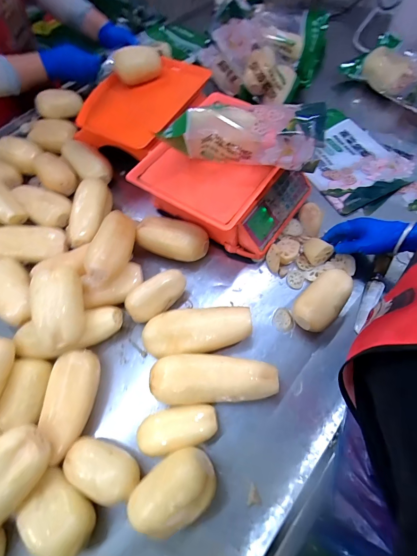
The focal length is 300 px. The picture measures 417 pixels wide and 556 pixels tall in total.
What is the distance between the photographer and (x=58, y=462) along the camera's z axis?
0.447 m

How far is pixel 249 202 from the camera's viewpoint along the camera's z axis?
1.652 ft

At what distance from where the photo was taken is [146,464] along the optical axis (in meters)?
0.448

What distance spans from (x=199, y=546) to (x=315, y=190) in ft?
2.157

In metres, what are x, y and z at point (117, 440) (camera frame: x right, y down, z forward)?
(-0.141, 0.253, 0.470)

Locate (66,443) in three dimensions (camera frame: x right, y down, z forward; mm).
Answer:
(-213, 249, 455)

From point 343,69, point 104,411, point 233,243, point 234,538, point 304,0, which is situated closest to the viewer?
point 234,538

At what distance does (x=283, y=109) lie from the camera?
461mm

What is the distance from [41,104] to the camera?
2.256 feet

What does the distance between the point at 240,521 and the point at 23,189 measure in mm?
727

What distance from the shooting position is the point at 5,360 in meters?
0.459

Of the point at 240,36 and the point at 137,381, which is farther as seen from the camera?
the point at 240,36

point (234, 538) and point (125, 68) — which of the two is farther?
point (125, 68)

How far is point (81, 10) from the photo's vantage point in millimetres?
738

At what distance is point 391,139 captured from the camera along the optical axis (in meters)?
0.677

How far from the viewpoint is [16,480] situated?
1.275ft

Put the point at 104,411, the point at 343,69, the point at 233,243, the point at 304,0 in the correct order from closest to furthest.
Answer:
the point at 104,411 → the point at 233,243 → the point at 343,69 → the point at 304,0

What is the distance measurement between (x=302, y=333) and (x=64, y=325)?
1.295 ft

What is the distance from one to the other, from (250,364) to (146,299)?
20.3cm

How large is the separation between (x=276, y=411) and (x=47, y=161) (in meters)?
0.667

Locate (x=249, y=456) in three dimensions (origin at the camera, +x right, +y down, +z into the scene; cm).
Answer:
(6.3, 26.9, 45.4)

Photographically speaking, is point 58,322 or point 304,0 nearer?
point 58,322

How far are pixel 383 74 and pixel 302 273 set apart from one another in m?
0.582
